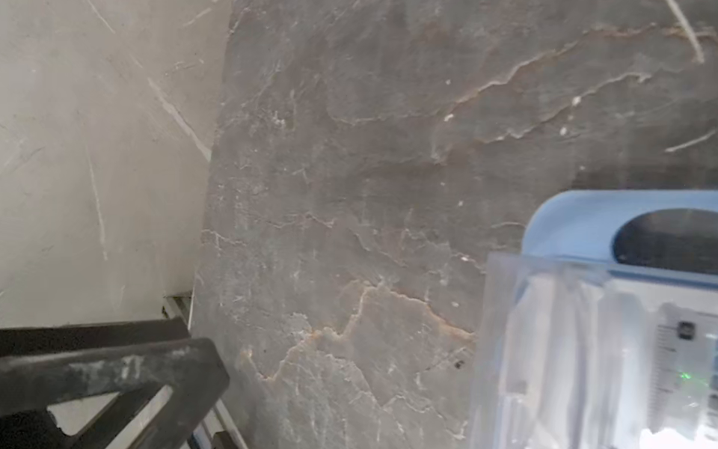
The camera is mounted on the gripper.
[INFO] closer: point (544, 166) or point (315, 344): point (544, 166)
[INFO] closer: point (644, 113) or point (259, 355): point (644, 113)
[INFO] closer: point (277, 192) or point (418, 157): point (418, 157)
[INFO] point (232, 424) depth (millimetres): 414
[INFO] real distance point (315, 344) to point (277, 192) (millimetres): 109
